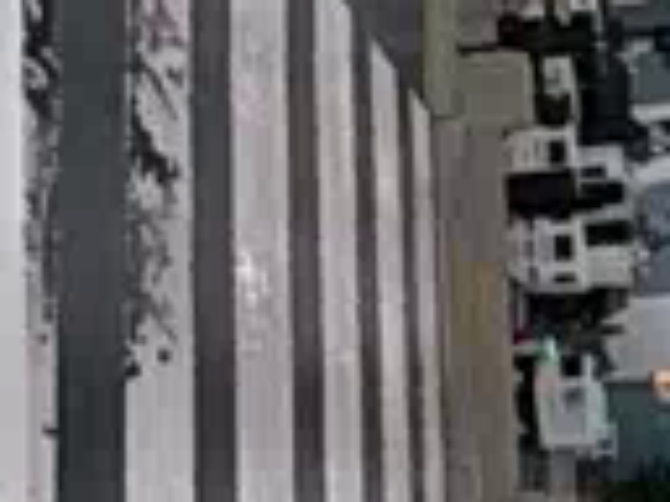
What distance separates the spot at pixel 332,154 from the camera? about 444.5 cm
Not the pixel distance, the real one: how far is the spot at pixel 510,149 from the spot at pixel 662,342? about 596.5 cm
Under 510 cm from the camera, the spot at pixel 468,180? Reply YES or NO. NO
